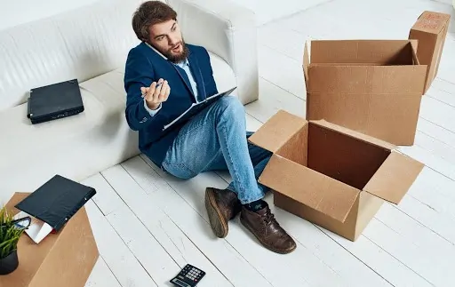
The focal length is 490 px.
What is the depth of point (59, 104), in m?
2.09
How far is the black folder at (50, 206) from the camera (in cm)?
156.4
